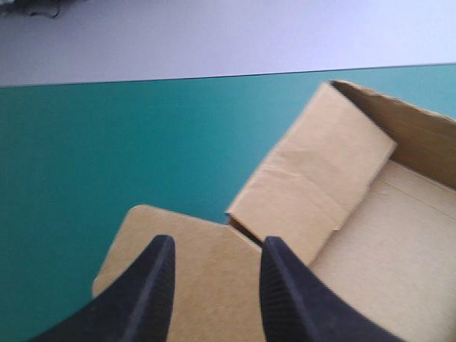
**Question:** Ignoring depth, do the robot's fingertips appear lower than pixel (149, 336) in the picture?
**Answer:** No.

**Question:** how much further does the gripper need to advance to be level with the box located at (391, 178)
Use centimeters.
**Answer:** Roughly 30.0 cm ahead of the tips.

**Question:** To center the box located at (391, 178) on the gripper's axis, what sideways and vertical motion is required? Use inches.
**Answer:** The gripper should go 8.0 in to the right and 3.8 in down.

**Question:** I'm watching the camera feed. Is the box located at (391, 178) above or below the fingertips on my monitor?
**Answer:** The box located at (391, 178) appears above the fingertips in the photo.

